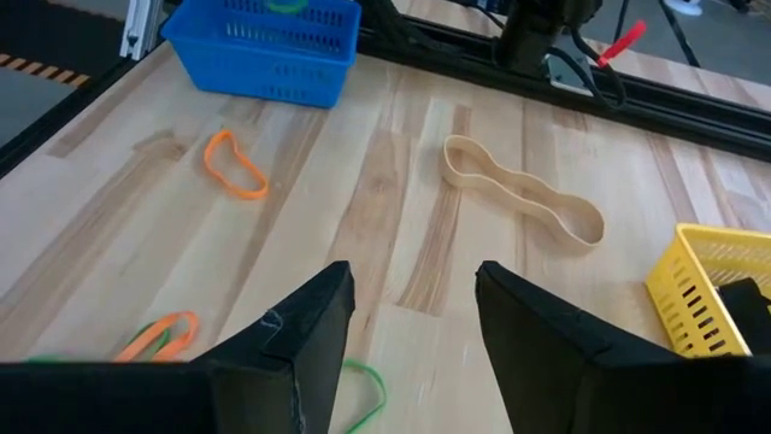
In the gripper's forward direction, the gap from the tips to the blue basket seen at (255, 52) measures 24.2 cm.
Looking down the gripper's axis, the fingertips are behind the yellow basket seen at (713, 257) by 15.5 cm.
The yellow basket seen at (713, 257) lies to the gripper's right.
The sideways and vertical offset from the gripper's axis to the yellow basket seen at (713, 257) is 22.7 cm to the right and 7.2 cm down.
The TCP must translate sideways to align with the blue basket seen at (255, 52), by 11.4 cm to the left.
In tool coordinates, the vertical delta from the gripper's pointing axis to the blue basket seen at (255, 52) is 6.7 cm up.
